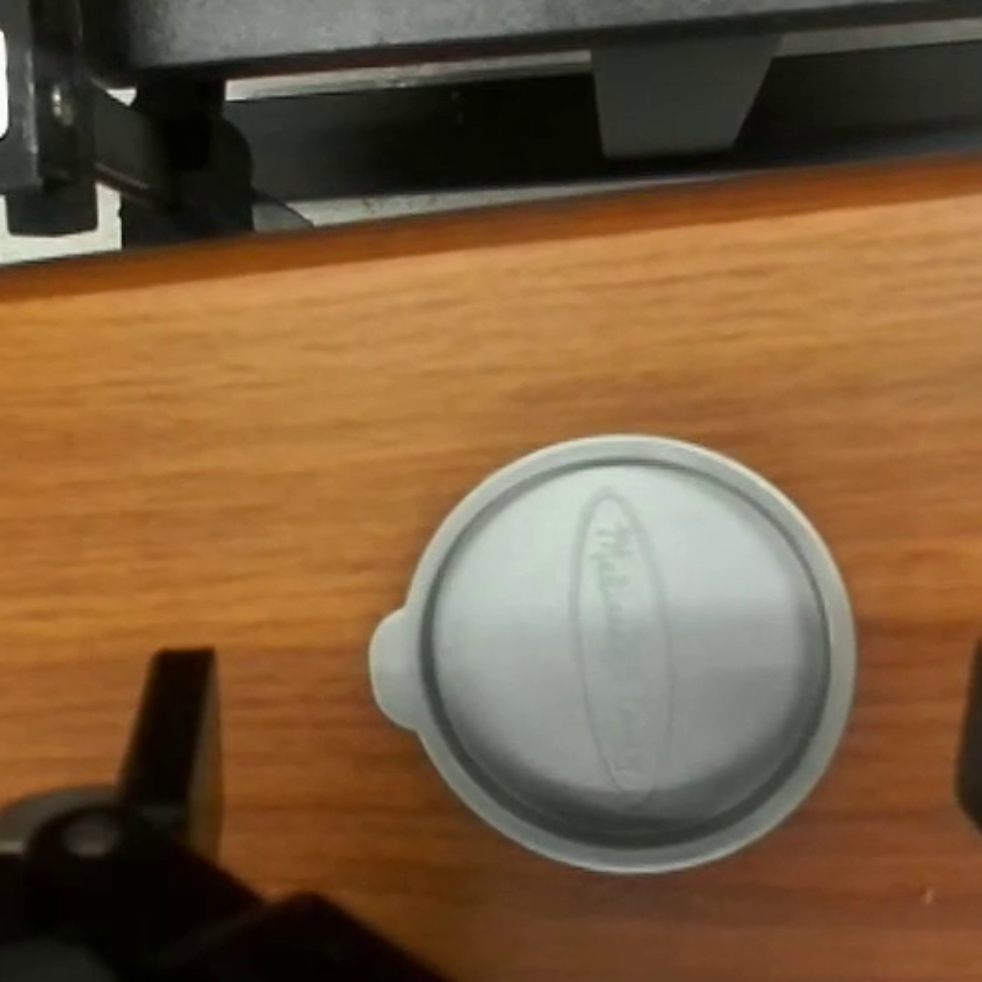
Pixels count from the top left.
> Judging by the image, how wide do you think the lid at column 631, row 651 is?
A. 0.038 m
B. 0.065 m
B.
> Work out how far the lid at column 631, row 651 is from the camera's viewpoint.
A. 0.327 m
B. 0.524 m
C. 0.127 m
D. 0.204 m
D.
